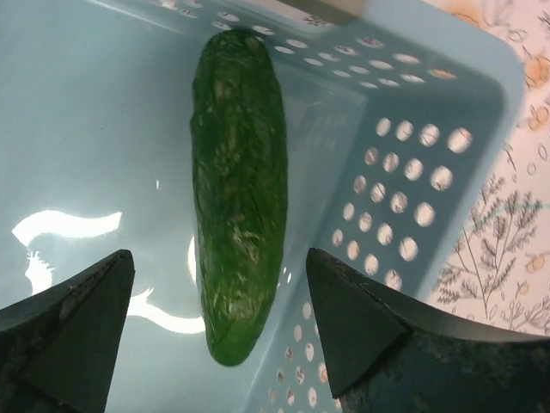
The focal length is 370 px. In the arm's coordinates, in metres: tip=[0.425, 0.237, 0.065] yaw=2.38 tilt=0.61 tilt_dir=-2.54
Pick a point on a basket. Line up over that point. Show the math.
Basket: at (23, 96)
Going straight down, the gripper lands at: (213, 240)
Gap right in the picture ≈ -0.086 m
Gap up in the picture ≈ 0.062 m
Picture right, in the arm's axes = (cos(yaw), sin(yaw)) = (cos(2.38), sin(2.38)) = (-0.724, 0.690)
Picture up, in the arm's axes = (-sin(yaw), cos(yaw)) = (-0.690, -0.724)
Move = gap right * picture right + gap up * picture up = -0.086 * (-0.724, 0.690) + 0.062 * (-0.690, -0.724) = (0.019, -0.104) m
Goal = tip + move = (0.425, 0.237) + (0.019, -0.104) = (0.444, 0.133) m
Length of the move = sqrt(0.019^2 + (-0.104)^2) = 0.106 m
Lined up before moving (within 0.02 m)? 0.106 >= 0.02, so no
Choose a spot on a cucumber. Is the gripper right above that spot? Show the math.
Cucumber: at (239, 120)
Going straight down, the gripper lands at: (213, 240)
Gap right in the picture ≈ 0.010 m
Gap up in the picture ≈ 0.052 m
Picture right, in the arm's axes = (cos(yaw), sin(yaw)) = (cos(2.38), sin(2.38)) = (-0.724, 0.690)
Picture up, in the arm's axes = (-sin(yaw), cos(yaw)) = (-0.690, -0.724)
Move = gap right * picture right + gap up * picture up = 0.010 * (-0.724, 0.690) + 0.052 * (-0.690, -0.724) = (-0.043, -0.031) m
Goal = tip + move = (0.425, 0.237) + (-0.043, -0.031) = (0.382, 0.206) m
Length of the move = sqrt((-0.043)^2 + (-0.031)^2) = 0.053 m
Lined up (within 0.02 m)? 0.053 >= 0.02, so no
